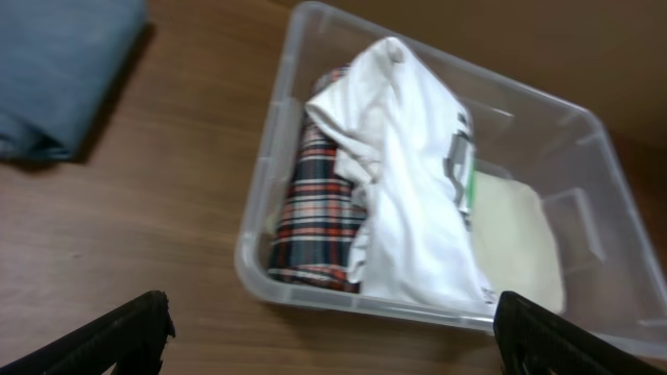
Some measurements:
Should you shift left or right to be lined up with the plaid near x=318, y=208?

left

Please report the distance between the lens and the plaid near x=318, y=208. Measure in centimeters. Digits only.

27.6

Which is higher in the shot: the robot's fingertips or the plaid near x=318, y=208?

the plaid near x=318, y=208

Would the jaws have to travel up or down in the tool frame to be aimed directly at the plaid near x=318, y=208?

down

